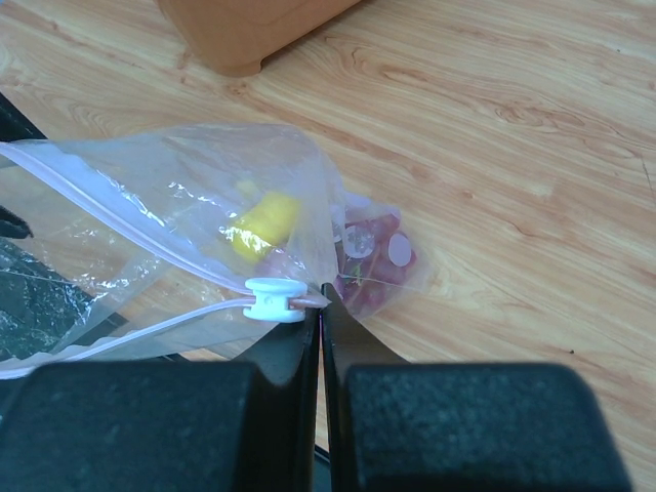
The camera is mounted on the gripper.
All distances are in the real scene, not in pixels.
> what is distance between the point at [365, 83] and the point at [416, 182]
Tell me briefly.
approx 0.13 m
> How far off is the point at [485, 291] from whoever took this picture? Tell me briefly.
Close to 0.35 m.
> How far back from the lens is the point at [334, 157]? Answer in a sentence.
Its depth is about 0.41 m.
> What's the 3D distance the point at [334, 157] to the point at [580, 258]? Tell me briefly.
Roughly 0.24 m.
